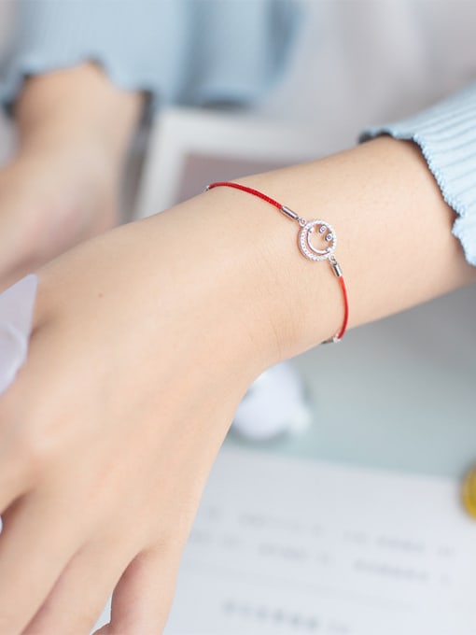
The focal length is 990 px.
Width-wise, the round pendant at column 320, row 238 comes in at 0.011m.
